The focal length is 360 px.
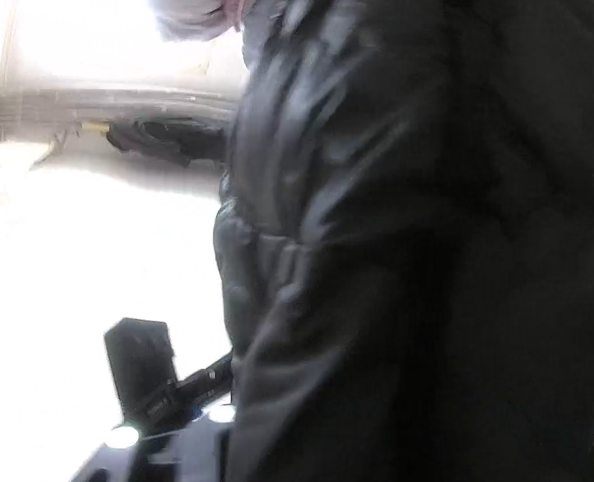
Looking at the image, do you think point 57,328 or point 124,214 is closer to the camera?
point 57,328

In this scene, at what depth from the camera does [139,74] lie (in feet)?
6.733

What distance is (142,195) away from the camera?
74.60 inches

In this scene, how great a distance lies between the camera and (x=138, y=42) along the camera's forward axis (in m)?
1.938

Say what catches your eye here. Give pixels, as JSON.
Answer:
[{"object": "black jacket", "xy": [418, 277]}]

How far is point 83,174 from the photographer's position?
1.900 metres

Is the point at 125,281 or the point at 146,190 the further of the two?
the point at 146,190

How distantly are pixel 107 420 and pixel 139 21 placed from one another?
2.206 meters

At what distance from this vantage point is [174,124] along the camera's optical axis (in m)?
2.106

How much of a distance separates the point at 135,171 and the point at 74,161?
1.547 feet

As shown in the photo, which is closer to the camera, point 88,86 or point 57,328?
point 57,328

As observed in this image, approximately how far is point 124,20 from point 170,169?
1096mm

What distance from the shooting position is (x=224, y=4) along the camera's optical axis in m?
0.653

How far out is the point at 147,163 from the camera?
7.077 feet

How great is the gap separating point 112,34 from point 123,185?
41.46 inches

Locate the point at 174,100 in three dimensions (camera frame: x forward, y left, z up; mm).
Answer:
(2099, 814, 897)

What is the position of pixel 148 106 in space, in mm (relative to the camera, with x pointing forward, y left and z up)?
(2097, 999, 871)

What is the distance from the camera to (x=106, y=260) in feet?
4.786
